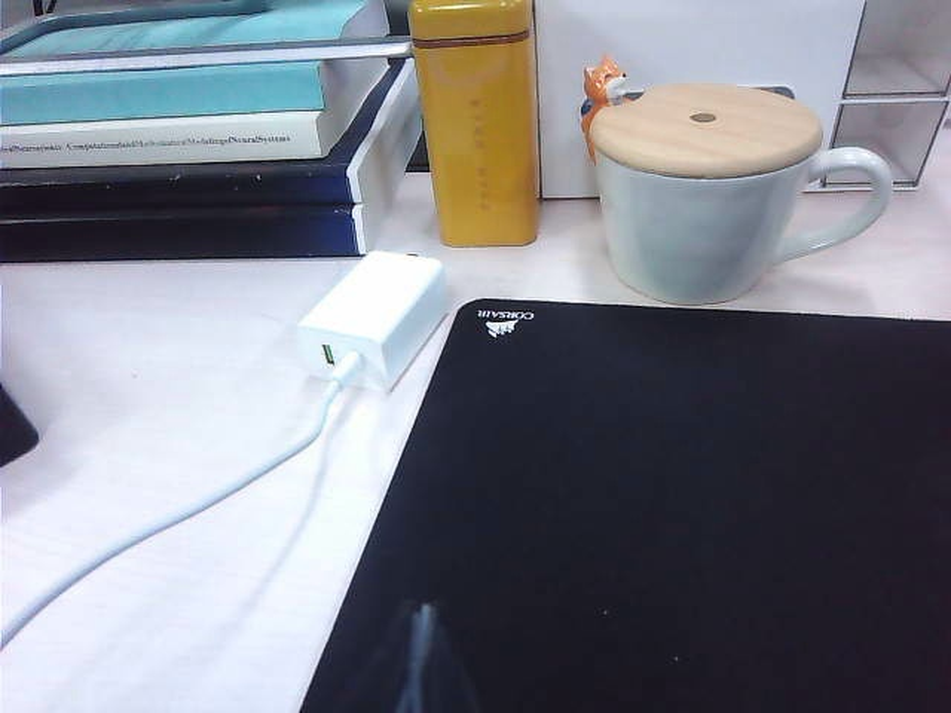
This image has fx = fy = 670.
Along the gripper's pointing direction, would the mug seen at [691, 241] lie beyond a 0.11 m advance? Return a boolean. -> True
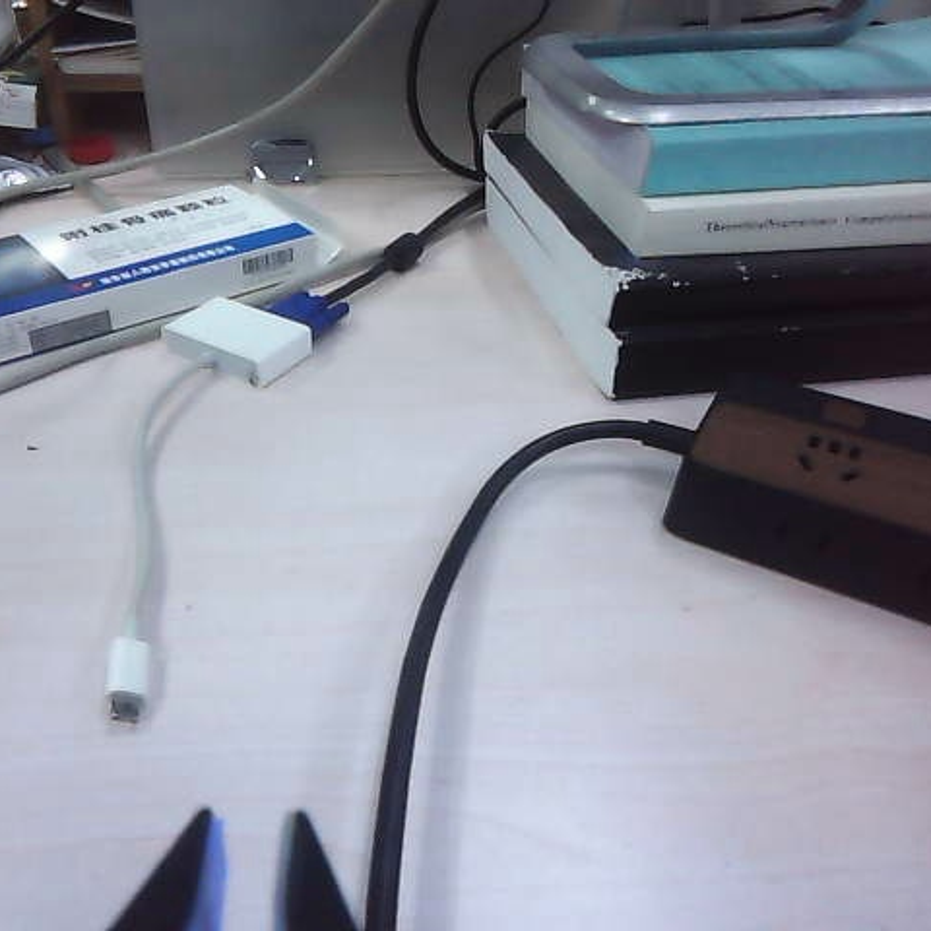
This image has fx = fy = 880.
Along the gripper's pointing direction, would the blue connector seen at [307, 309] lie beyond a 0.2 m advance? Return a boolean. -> True
